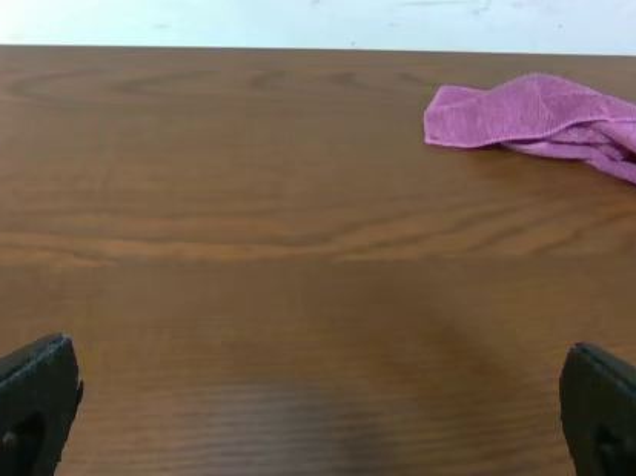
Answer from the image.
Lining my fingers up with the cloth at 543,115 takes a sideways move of 19.2 centimeters right.
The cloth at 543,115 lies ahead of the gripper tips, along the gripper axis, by 34.4 centimeters.
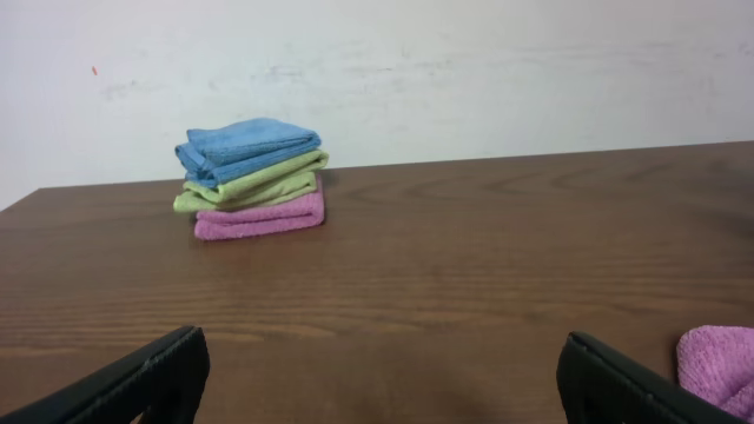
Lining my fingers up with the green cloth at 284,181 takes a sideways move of 12.1 centimeters left.
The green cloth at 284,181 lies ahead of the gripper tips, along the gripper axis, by 38.0 centimeters.
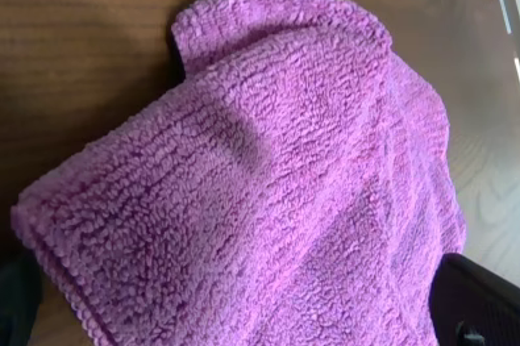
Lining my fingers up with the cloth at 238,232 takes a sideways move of 0.3 centimeters right.
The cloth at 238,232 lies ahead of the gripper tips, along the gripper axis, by 3.4 centimeters.
